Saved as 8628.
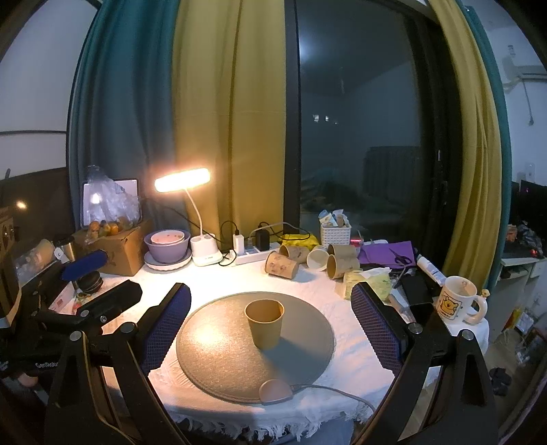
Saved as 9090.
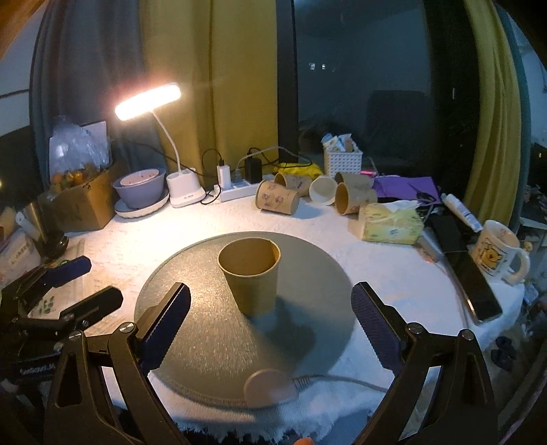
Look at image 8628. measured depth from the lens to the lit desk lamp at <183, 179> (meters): 0.518
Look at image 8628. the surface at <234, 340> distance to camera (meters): 0.363
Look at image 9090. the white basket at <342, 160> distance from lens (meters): 0.520
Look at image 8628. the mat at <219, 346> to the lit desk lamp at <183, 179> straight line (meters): 0.414
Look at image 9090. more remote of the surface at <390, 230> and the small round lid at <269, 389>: surface at <390, 230>
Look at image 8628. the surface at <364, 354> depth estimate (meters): 0.308
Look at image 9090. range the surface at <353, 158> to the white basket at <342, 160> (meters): 0.034
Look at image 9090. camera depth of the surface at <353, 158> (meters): 0.512
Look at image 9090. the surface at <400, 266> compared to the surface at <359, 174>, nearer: surface at <400, 266>
